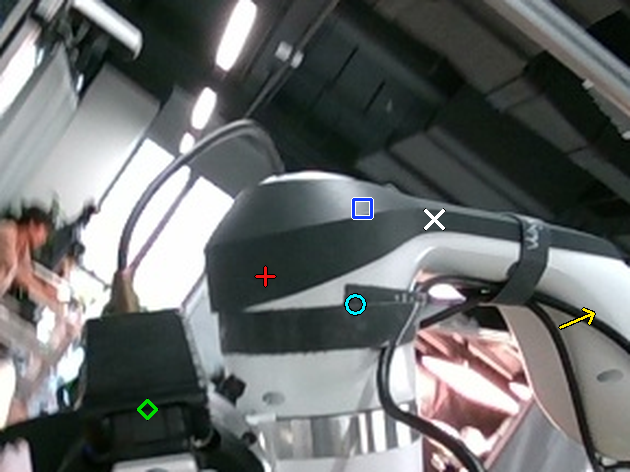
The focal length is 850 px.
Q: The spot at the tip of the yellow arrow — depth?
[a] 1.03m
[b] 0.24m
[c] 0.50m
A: [c] 0.50m
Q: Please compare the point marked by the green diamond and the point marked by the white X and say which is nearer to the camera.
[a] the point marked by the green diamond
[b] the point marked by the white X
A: [a] the point marked by the green diamond
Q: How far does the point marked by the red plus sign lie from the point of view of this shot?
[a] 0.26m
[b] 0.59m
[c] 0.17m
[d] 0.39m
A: [d] 0.39m
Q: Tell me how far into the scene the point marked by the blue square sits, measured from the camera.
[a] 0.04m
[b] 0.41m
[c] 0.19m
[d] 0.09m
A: [b] 0.41m
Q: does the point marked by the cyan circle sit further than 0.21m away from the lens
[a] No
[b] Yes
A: [b] Yes
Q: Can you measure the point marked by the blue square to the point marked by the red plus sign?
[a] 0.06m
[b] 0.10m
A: [a] 0.06m
